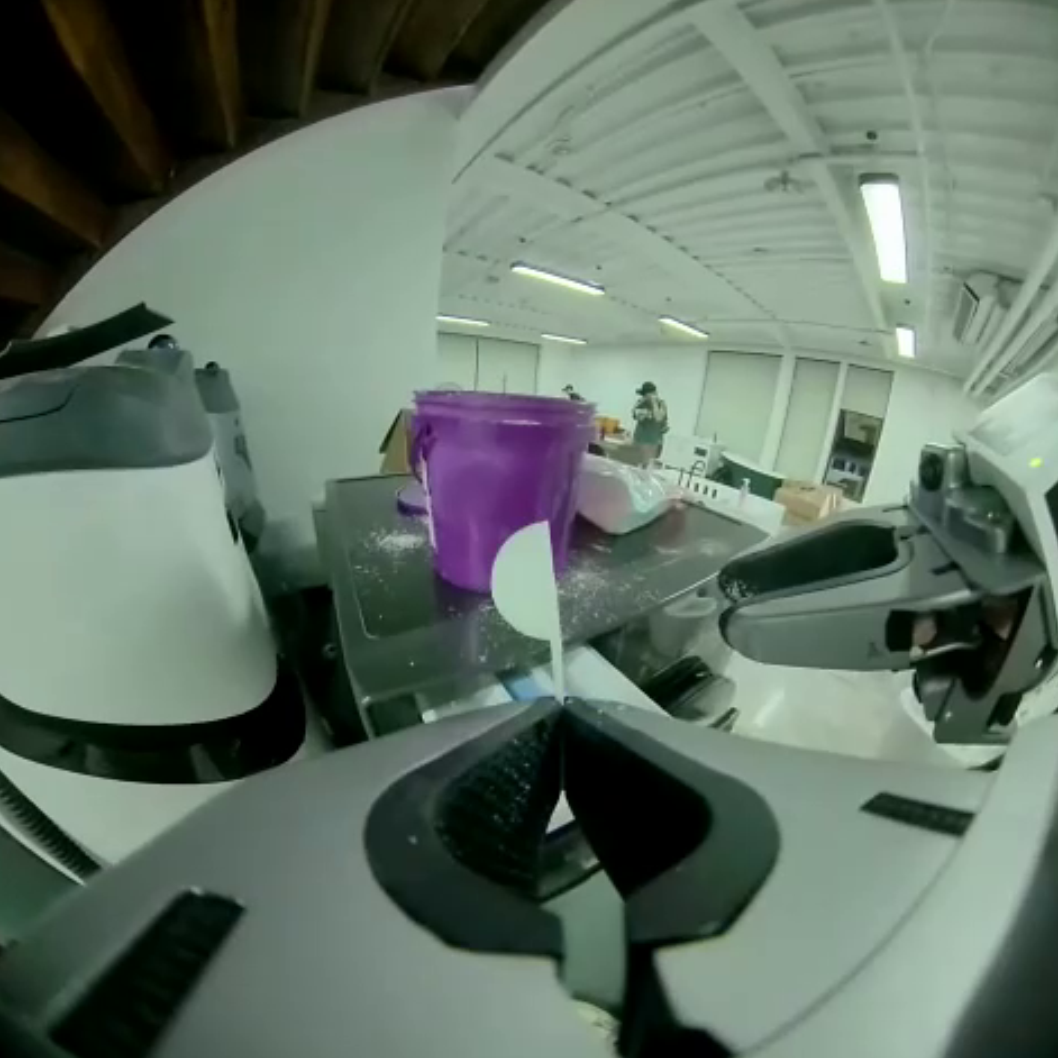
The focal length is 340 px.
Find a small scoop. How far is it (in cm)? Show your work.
Position in the image: (529, 585)
Edges: (501, 618), (559, 609)
Apparent size = sqrt((559 - 501)**2 + (618 - 609)**2) = 59 px
Real size ~ 2.3 cm
Distance from the camera = focal length * real size / apparent size = 340 * 2.3 / 59 = 13.3 cm
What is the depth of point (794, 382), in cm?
436.0
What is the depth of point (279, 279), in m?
0.85
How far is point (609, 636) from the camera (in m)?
0.30
